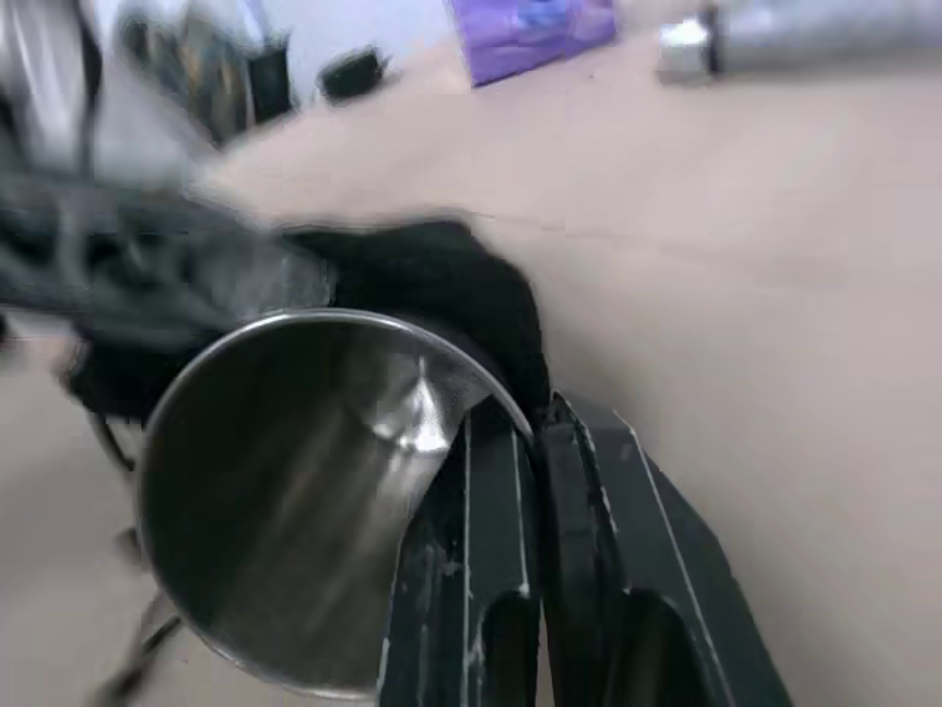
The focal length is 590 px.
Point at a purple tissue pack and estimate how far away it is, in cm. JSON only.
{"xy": [511, 37], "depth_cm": 39.5}
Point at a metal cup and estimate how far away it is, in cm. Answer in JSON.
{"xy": [299, 442], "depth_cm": 12.2}
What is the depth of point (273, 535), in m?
0.107
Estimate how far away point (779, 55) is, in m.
0.269
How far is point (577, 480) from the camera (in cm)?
6.8
